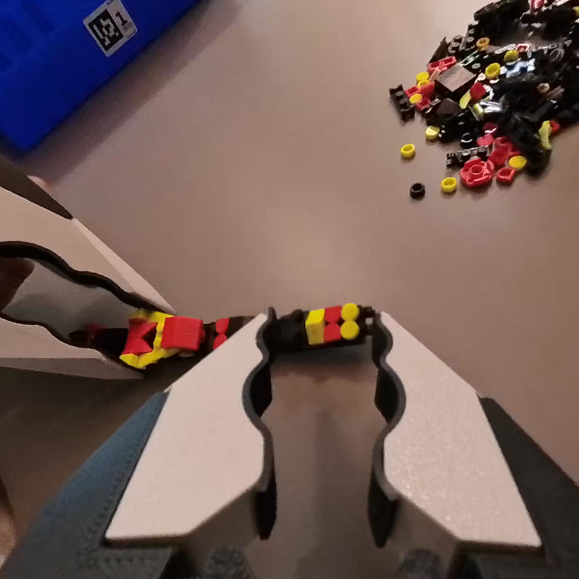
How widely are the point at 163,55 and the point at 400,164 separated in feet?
0.973

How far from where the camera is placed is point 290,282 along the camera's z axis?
210mm

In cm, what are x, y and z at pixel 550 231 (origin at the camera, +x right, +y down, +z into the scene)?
(11.9, -2.5, 17.1)

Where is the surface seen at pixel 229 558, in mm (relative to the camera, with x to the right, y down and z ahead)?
(-9, 41, 54)

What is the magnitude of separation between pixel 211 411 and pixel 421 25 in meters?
0.314

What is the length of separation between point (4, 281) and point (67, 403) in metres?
0.078

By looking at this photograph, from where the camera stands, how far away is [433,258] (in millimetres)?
186

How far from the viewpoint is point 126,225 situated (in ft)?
0.958

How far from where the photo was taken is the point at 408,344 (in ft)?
0.355

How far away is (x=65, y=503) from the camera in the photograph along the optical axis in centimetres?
6.7

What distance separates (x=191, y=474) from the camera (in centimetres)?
7.1

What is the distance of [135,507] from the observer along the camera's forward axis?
2.55 inches

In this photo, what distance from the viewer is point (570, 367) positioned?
13.6cm

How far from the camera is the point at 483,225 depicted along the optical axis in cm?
18.6

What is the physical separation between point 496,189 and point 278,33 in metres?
0.254

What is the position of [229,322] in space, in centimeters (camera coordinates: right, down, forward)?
(-2.8, 1.8, 19.5)
